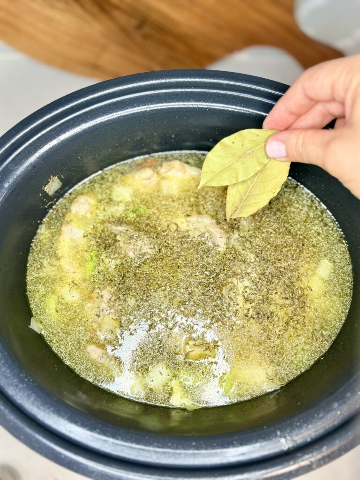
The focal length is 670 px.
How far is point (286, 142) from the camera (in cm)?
39.8
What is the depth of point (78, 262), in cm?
43.5
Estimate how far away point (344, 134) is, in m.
0.364
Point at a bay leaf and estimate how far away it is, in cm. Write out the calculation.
Pixel: (235, 158)
Opposite edges: (198, 185), (276, 130)
Size in the image = sqrt((276 - 198)^2 + (185 - 130)^2) = 95 px
Physical size ≈ 6.0 cm
Depth = focal length * physical size / size in the image = 670 * 6.0 / 95 = 42.3 cm
